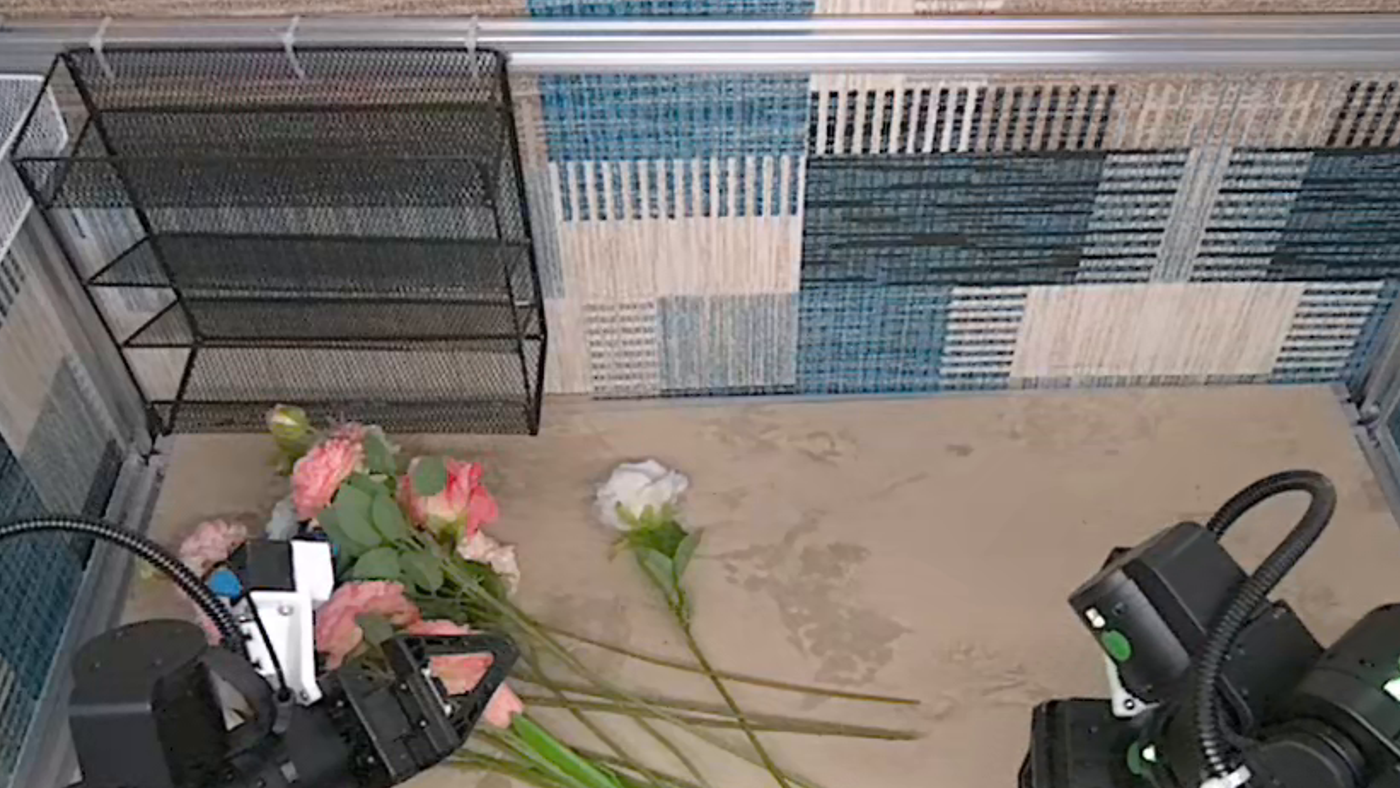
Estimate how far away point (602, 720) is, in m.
0.99
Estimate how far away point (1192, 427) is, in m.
1.23
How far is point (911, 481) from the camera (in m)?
1.18
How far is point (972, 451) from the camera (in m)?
1.21
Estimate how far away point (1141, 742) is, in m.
0.61
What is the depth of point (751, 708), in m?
1.02
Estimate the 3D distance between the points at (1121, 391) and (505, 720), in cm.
69.9
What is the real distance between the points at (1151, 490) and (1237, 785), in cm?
71.4
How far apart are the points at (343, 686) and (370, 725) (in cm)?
2.4
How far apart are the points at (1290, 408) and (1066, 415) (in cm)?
21.9
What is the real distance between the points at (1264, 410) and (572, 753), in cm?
75.2
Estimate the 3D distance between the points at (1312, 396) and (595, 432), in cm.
70.2
